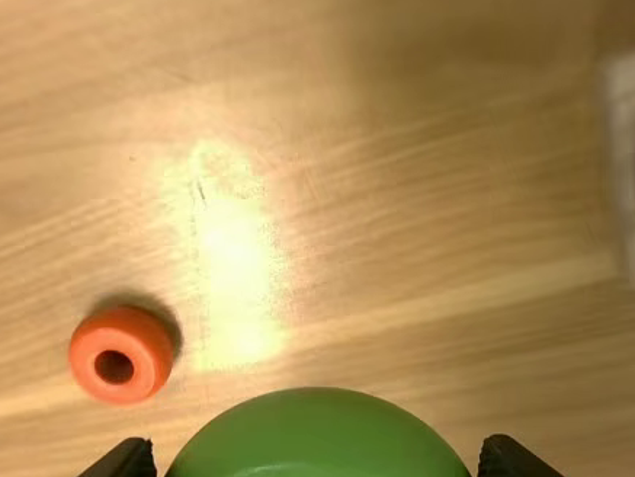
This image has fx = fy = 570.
<question>What's the depth of the surface at (x=558, y=378) in this frame? Roughly is fine.</question>
<answer>0.25 metres</answer>
<question>how far is the surface at (x=10, y=447) from the surface at (x=201, y=213) in real life
Roughly is fine.</question>
<answer>0.16 metres</answer>
<question>Does the camera see the surface at (x=48, y=74) at a greater distance than the surface at (x=420, y=454)? (yes/no)</question>
<answer>yes</answer>
<question>Which of these is closer to the viewer: the surface at (x=201, y=213) or the surface at (x=10, y=447)?</question>
<answer>the surface at (x=201, y=213)</answer>
<question>what's the real distance the surface at (x=193, y=44) to the surface at (x=205, y=133)
Roughly is fine.</question>
<answer>0.03 metres</answer>
<question>Using depth, how far is the surface at (x=48, y=74) from the surface at (x=558, y=378)? Roughly is fine.</question>
<answer>0.24 metres</answer>
<question>What's the camera depth reading for the surface at (x=205, y=133)? Roughly is fine.</question>
<answer>0.22 metres</answer>
